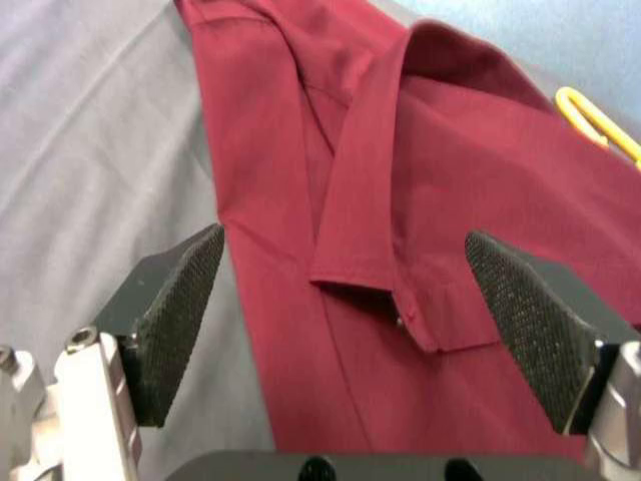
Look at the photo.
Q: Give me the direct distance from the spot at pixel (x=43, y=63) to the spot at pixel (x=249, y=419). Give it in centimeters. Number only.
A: 22.4
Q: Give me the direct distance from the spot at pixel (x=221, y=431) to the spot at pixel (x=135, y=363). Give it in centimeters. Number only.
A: 9.8
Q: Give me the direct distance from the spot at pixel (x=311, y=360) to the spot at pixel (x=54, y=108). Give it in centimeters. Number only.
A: 20.1
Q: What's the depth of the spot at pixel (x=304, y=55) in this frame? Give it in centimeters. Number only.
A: 24.4
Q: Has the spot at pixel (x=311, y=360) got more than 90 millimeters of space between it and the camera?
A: yes
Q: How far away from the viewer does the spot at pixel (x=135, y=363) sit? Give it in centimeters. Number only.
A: 7.7
